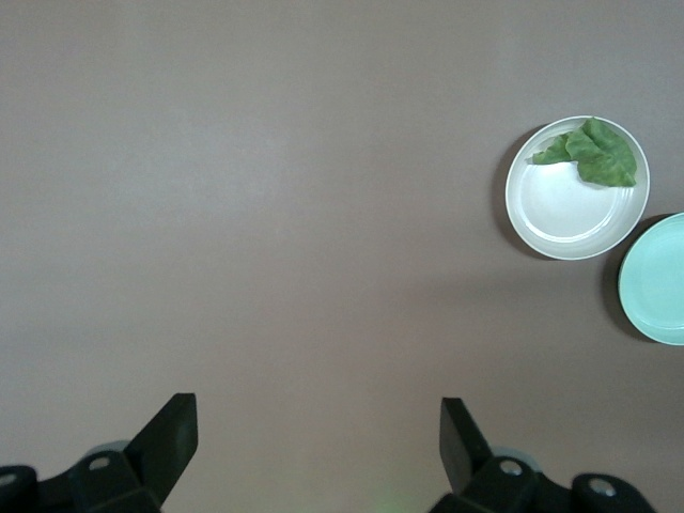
So how far is the dark green lettuce @ <594, 156> from the beige plate @ <556, 216> in inches? A rough figure will do.

4 inches.

I'm checking: the empty light green plate @ <661, 286> further than 40 inches from the camera? Write 1 for yes and 0 for no.

0

What's the z-distance of the beige plate @ <556, 216> from the camera in inches? A rough figure will do.

23 inches.

From the camera, how far is the dark green lettuce @ <594, 156> in inches? A rough figure will do.

22 inches.

How far is the empty light green plate @ <661, 286> to the spot at pixel <73, 267> in inches? A rough figure will do.

35 inches.

The spot at pixel <362, 57> is how far from the spot at pixel <579, 432> in inches? A rough figure will do.

26 inches.

